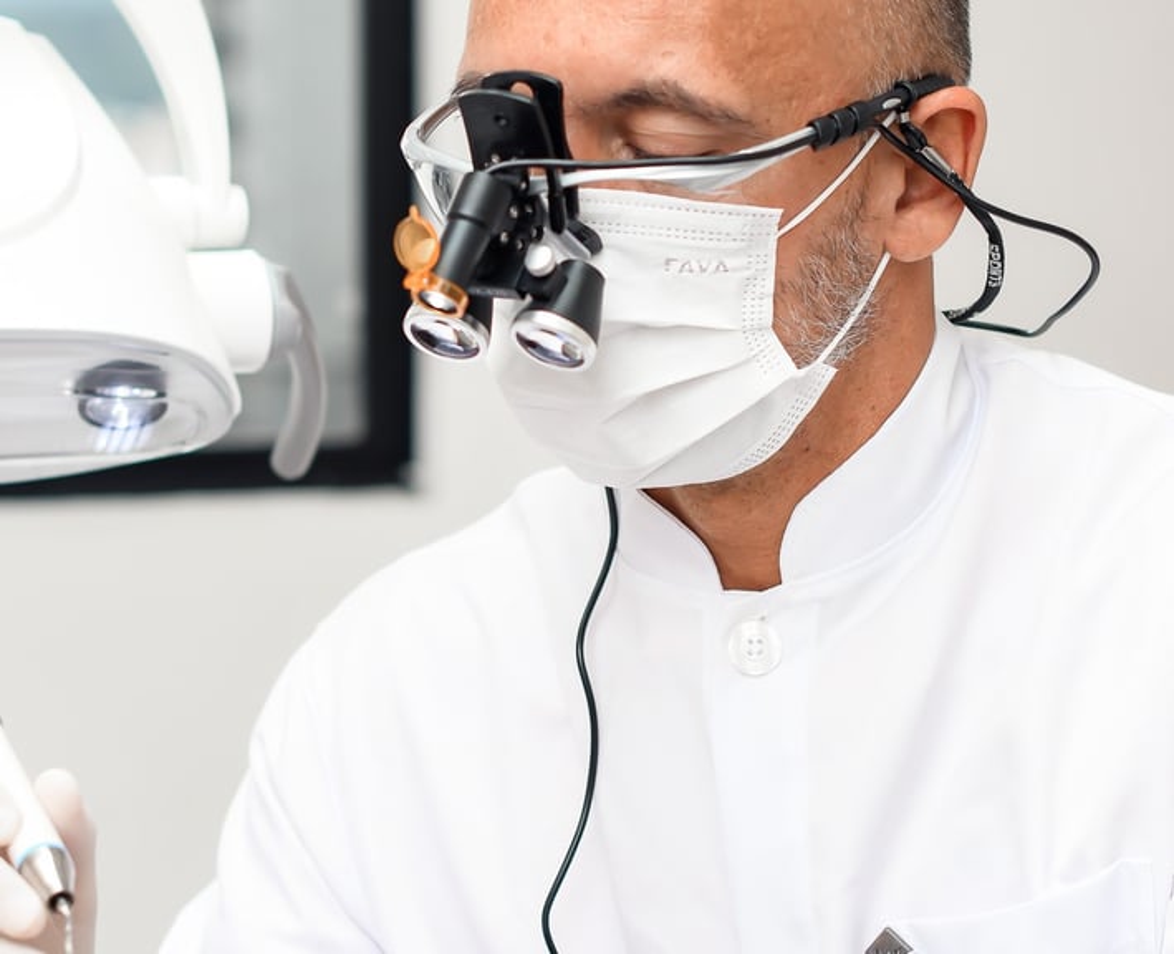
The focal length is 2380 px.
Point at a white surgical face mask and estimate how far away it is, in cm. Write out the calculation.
Position in the image: (674, 346)
Edge pixels: (578, 472), (866, 148)
Apparent span = √((866 − 578)² + (472 − 148)²) = 433 px
True span ≈ 16.6 cm
Depth = focal length × true span ÷ apparent span = 2380 × 16.6 ÷ 433 = 91.2 cm
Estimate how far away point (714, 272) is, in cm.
90.4
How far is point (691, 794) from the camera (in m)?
0.978
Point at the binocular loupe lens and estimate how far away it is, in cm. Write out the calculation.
Position in the image: (563, 320)
Edge pixels: (542, 363), (593, 267)
Apparent span = √((593 − 542)² + (363 − 267)²) = 109 px
True span ≈ 3.8 cm
Depth = focal length × true span ÷ apparent span = 2380 × 3.8 ÷ 109 = 83.0 cm
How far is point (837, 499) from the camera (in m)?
0.961
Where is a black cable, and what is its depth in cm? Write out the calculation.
Position in the image: (591, 716)
Edge pixels: (555, 951), (611, 491)
Apparent span = √((611 − 555)² + (951 − 491)²) = 463 px
True span ≈ 18.8 cm
Depth = focal length × true span ÷ apparent span = 2380 × 18.8 ÷ 463 = 96.6 cm
